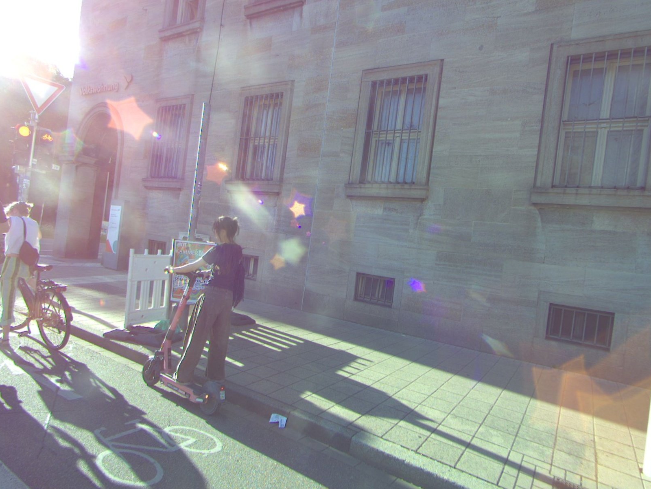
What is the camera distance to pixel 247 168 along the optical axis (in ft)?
31.9

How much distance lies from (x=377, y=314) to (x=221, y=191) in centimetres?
501

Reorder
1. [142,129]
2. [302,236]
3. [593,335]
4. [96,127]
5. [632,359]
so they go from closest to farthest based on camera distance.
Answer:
[632,359], [593,335], [302,236], [142,129], [96,127]

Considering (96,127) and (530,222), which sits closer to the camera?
(530,222)

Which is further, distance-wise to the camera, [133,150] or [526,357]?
[133,150]

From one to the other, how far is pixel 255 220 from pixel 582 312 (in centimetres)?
658

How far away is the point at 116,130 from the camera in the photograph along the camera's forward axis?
1511 centimetres

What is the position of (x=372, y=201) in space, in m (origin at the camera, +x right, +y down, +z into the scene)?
(0.90, -0.78, 7.68)

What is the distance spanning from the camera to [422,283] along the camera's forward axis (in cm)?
701

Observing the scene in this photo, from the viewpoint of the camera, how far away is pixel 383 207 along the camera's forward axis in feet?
24.8

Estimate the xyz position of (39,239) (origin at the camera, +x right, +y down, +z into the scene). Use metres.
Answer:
(-3.50, -0.05, 5.05)

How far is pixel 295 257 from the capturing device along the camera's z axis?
8.56m

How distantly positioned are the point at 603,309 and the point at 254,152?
24.4 feet

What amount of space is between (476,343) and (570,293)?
157 cm

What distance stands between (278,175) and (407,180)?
9.64 ft

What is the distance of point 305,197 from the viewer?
855 centimetres

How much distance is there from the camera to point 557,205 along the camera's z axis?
5.91m

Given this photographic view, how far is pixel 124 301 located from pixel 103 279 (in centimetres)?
283

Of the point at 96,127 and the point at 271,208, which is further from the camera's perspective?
the point at 96,127

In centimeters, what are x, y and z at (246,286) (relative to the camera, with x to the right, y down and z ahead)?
(-82, 43, 420)

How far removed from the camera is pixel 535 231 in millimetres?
6112

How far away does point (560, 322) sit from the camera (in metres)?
5.97

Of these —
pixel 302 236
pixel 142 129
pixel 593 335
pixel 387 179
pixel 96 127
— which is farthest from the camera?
pixel 96 127
